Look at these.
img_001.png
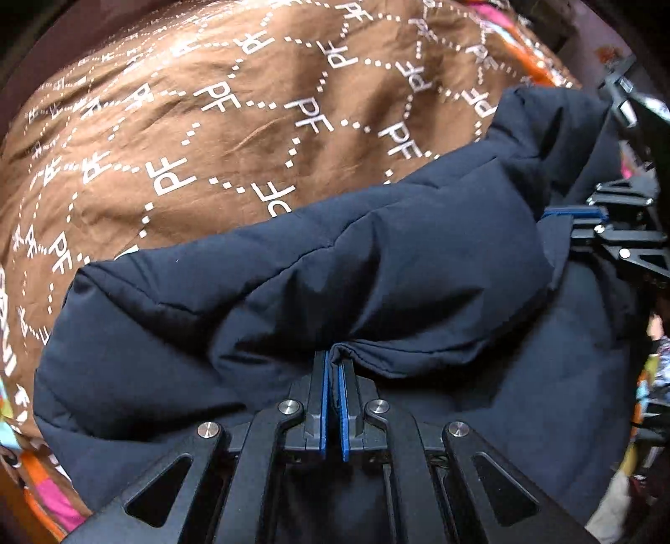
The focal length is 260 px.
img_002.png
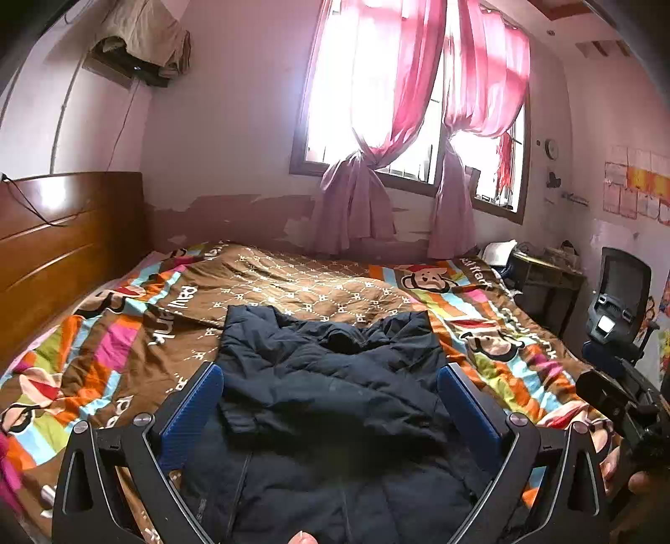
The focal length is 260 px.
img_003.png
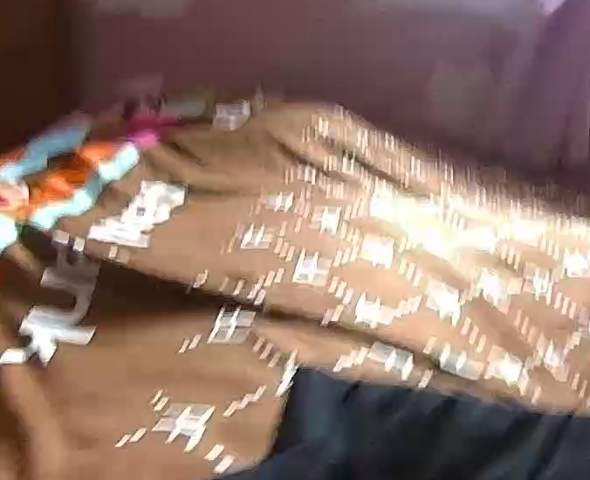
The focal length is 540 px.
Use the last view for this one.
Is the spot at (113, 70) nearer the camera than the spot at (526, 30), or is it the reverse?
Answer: the spot at (526, 30)
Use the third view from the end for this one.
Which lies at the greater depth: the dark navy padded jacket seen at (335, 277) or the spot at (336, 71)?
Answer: the spot at (336, 71)
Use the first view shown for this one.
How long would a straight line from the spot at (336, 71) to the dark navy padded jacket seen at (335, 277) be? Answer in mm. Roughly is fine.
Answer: 153 mm
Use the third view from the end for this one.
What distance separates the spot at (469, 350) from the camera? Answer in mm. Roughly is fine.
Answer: 93 mm
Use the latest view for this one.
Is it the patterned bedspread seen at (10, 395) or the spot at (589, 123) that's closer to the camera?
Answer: the patterned bedspread seen at (10, 395)
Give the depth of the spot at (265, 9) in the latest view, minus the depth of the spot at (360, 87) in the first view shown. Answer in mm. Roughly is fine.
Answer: 985 mm
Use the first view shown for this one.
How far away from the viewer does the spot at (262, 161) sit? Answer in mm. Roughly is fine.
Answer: 131 mm
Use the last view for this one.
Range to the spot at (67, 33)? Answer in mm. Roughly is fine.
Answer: 1140 mm
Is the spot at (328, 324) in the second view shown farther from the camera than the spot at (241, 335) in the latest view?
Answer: yes
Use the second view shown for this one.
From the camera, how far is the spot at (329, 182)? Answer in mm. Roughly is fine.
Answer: 1269 mm
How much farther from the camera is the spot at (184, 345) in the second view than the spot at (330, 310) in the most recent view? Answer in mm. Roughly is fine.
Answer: 167 mm
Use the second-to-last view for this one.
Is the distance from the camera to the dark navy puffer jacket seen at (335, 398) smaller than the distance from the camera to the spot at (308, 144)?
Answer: yes
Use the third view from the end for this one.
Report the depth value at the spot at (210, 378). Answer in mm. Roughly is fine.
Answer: 90 mm
